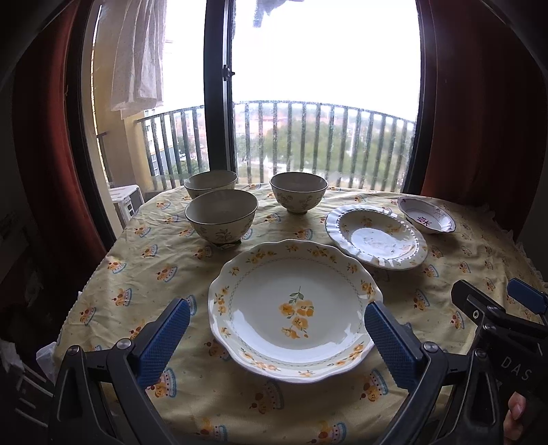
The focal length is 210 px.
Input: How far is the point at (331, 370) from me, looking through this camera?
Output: The point at (331, 370) sits about 17.0 cm away.
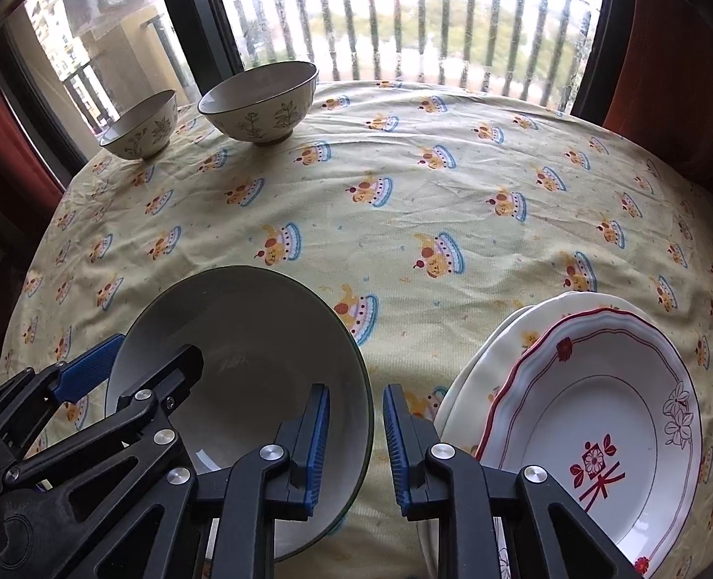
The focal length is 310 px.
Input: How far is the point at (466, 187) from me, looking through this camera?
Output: The point at (466, 187) sits about 24.0 cm away.
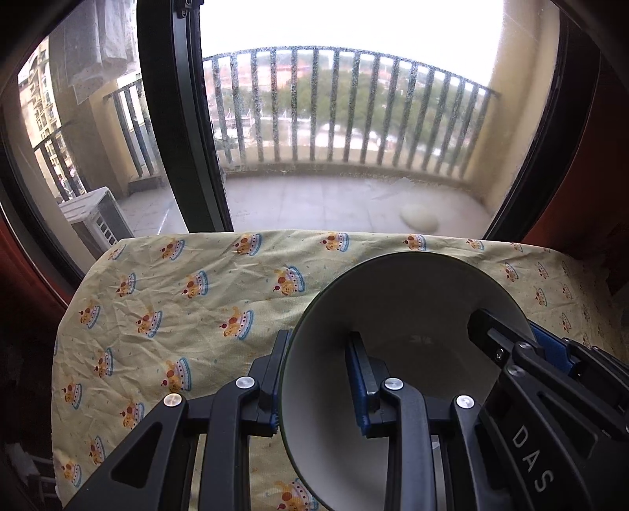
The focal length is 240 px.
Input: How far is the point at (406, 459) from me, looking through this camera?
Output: The point at (406, 459) sits about 4.5 cm away.
